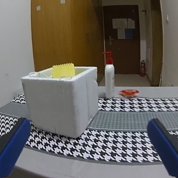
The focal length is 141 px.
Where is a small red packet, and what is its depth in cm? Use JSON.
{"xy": [129, 93], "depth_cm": 59.6}
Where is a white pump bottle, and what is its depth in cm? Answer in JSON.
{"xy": [109, 78], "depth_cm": 58.1}
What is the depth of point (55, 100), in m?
0.336
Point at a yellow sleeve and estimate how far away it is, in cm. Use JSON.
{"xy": [63, 71], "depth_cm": 43.5}
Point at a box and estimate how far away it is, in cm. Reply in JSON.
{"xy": [60, 103], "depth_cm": 33.2}
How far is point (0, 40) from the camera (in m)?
1.222
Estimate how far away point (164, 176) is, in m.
0.194
